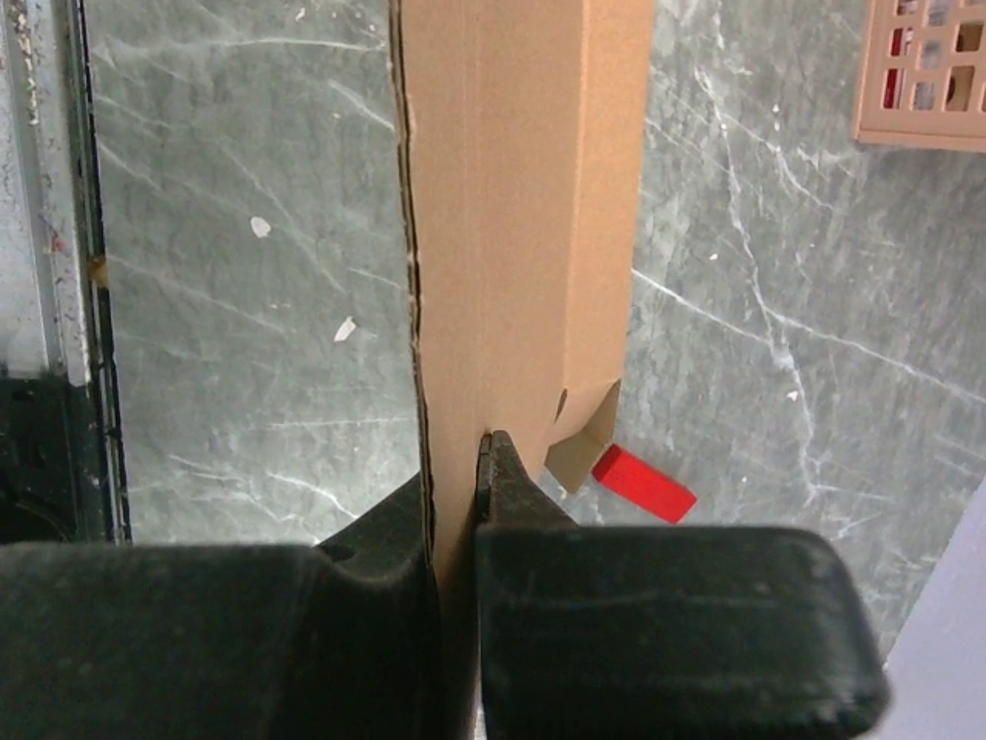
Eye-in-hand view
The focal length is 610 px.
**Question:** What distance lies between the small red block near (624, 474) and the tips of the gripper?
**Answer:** That's about 29.7 cm.

